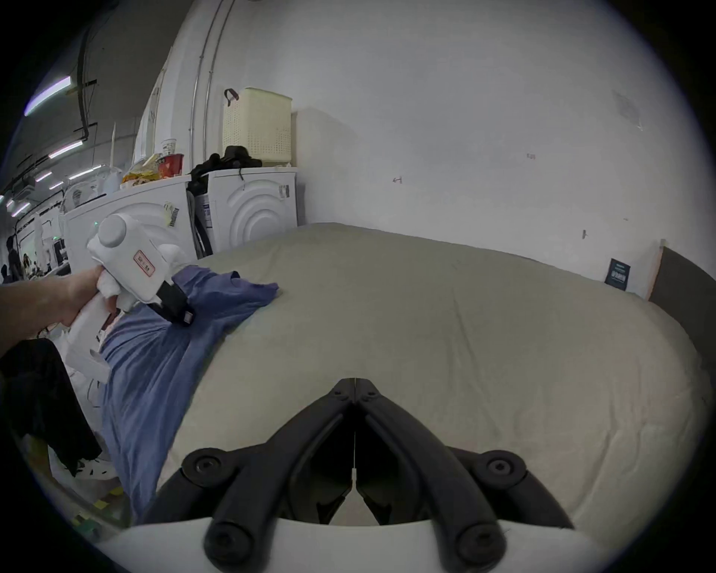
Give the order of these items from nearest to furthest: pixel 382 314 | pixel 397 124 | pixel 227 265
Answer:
pixel 382 314 → pixel 227 265 → pixel 397 124

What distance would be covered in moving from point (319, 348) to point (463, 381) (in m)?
0.192

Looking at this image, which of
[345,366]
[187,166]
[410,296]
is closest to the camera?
[345,366]

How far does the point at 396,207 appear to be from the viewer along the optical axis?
103.0 centimetres

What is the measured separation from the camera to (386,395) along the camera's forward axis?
21.1cm

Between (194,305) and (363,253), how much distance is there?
49.2cm

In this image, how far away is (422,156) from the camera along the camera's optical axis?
2.823ft

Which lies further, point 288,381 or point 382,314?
point 382,314

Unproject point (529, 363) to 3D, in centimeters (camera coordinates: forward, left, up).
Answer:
(22.8, -24.9, -11.1)

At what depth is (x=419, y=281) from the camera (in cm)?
47.5

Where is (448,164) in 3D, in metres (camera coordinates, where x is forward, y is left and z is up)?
(0.818, -0.415, 0.567)

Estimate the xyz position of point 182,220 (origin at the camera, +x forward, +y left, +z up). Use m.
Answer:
(0.624, 0.696, 0.264)

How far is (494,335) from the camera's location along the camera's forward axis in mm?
293

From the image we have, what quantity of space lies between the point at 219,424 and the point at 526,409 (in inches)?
13.40

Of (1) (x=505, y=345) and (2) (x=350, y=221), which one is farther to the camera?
(2) (x=350, y=221)

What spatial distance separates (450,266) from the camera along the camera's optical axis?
58.0 cm

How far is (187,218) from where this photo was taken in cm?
64.4

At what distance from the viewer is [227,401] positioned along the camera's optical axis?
0.186 metres

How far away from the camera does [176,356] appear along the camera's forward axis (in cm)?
22.8

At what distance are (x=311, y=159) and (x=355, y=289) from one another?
1119 millimetres

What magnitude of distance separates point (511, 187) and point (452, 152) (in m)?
0.316

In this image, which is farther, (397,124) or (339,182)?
(339,182)

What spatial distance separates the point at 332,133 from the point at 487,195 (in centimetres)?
90.5
